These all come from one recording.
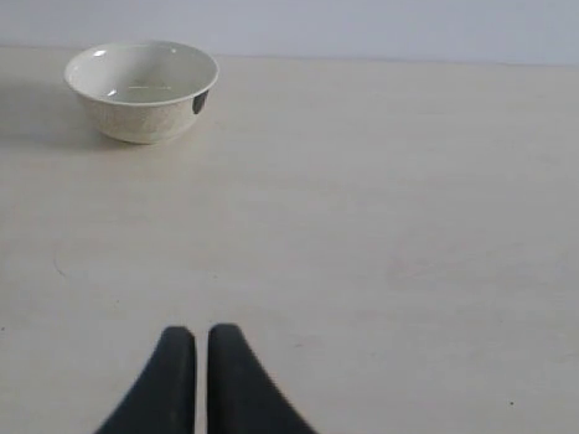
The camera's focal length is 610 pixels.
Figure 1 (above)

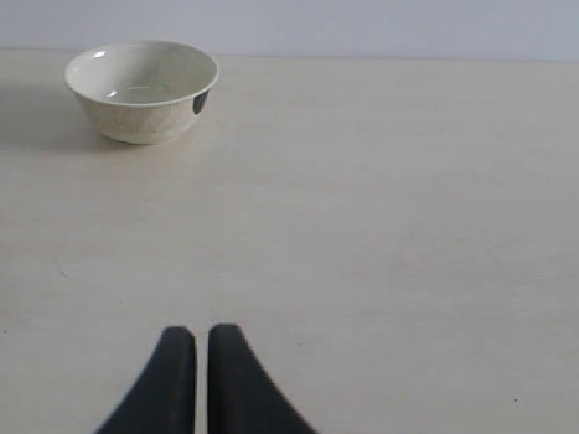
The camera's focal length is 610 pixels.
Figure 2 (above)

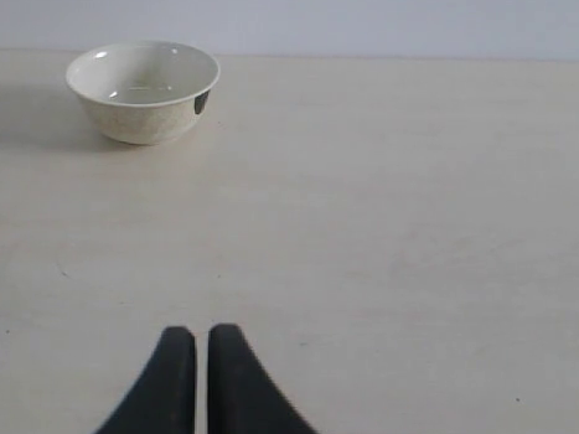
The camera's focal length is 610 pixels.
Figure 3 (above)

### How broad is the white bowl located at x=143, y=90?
4.2 inches

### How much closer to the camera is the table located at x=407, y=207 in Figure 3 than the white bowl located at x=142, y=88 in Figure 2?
4.9 inches

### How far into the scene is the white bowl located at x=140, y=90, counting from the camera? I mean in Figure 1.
22.0 inches

